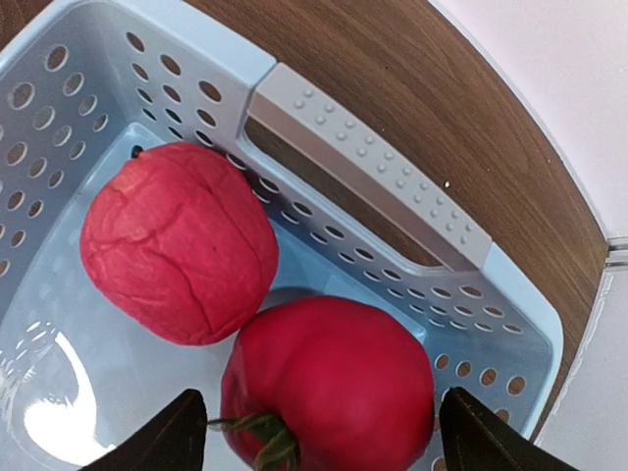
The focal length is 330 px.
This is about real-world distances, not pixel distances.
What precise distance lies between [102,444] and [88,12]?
6.94 inches

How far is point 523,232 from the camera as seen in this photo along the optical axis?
0.701ft

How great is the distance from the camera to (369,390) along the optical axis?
7.8 cm

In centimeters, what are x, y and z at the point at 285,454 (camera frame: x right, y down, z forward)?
(-0.9, 5.8, 7.4)

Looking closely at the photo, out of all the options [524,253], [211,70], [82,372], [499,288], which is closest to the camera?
[211,70]

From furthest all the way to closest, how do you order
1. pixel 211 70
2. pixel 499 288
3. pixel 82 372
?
1. pixel 82 372
2. pixel 499 288
3. pixel 211 70

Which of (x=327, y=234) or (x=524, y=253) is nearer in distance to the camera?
(x=327, y=234)

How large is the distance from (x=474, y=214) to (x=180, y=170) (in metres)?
0.179

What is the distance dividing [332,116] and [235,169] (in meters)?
0.045

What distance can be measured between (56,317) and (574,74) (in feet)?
1.274

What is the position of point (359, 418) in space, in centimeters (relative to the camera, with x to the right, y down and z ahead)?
(1.0, 4.6, 7.4)

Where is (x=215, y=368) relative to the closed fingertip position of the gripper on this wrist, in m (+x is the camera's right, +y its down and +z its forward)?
(-0.049, 0.007, 0.047)

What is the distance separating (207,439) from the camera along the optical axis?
133mm

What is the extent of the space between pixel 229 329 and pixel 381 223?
105mm

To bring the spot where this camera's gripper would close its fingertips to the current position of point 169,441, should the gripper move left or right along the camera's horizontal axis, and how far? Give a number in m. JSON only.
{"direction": "left", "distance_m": 0.039}

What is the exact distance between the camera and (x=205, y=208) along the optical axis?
0.086 meters

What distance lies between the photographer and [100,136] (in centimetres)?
11.6

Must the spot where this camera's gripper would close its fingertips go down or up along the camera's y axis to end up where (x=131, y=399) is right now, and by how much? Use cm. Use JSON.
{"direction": "down", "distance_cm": 2.2}

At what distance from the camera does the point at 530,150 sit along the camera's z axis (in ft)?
0.749

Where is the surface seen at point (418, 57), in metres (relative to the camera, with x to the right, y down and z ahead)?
(0.068, -0.120, 0.199)

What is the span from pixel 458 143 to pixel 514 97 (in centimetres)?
9.7

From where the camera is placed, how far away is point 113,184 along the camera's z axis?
79 millimetres

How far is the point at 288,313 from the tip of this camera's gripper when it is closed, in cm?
3.3

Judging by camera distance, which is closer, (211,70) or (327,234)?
(211,70)

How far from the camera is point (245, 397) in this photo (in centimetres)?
8.9

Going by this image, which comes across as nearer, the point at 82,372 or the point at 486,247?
the point at 486,247

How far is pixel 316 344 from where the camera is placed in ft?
0.284
